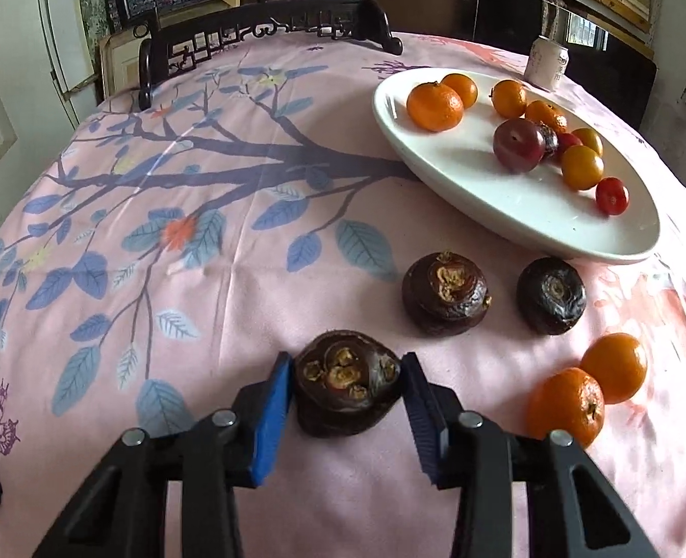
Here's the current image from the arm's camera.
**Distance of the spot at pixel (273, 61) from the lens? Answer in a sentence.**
The depth of the spot at pixel (273, 61) is 347 mm.

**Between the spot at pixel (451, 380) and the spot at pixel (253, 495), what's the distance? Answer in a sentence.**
The straight-line distance between the spot at pixel (451, 380) and the spot at pixel (253, 495) is 94 mm.

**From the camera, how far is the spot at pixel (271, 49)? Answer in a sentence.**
The spot at pixel (271, 49) lies at roughly 392 mm from the camera.

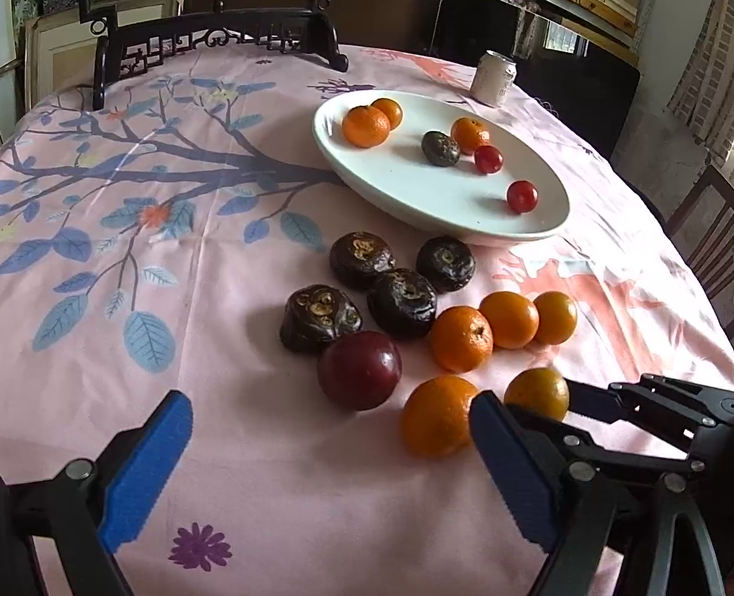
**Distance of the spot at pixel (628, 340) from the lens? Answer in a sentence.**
The depth of the spot at pixel (628, 340) is 259 mm.

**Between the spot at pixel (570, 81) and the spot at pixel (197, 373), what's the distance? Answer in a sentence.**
The straight-line distance between the spot at pixel (570, 81) and the spot at pixel (197, 373) is 1590 mm.

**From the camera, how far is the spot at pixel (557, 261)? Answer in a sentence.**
The spot at pixel (557, 261) lies at roughly 300 mm from the camera.

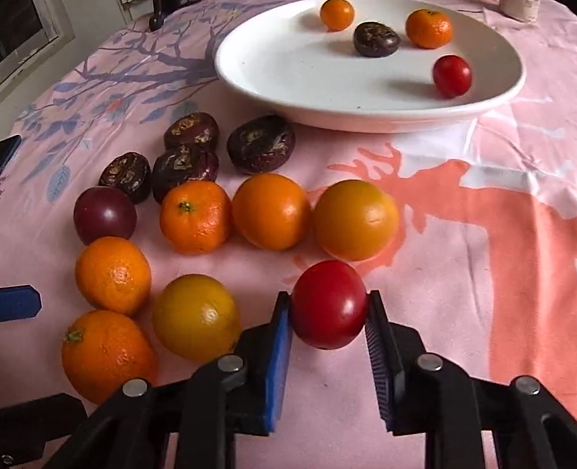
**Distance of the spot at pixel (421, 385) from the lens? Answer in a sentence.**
The depth of the spot at pixel (421, 385) is 72 mm.

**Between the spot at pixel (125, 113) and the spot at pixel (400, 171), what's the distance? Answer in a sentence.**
The straight-line distance between the spot at pixel (125, 113) and the spot at pixel (400, 171) is 258 mm.

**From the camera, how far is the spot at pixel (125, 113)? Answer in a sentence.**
The spot at pixel (125, 113) lies at roughly 275 mm from the camera.

